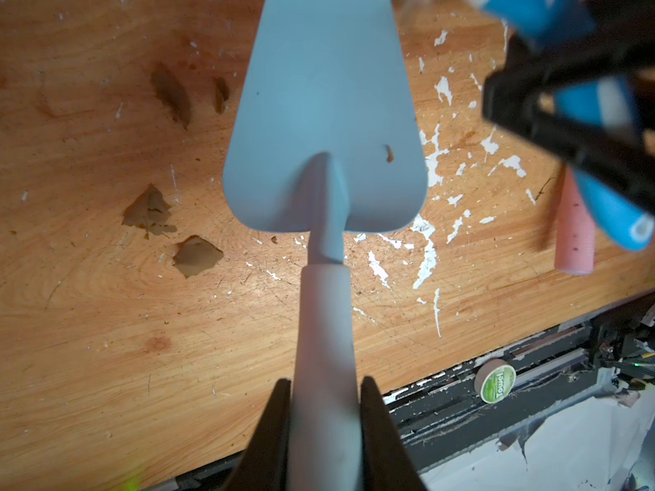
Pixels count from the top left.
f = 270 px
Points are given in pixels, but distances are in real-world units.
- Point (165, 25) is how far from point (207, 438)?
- 26.8 centimetres
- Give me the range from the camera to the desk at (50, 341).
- 16.8 centimetres
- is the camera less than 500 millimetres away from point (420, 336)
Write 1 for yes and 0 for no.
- 1
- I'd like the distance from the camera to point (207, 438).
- 22.4 centimetres
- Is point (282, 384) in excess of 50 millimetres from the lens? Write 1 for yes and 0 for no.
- 1
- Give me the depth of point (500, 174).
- 23.0 centimetres
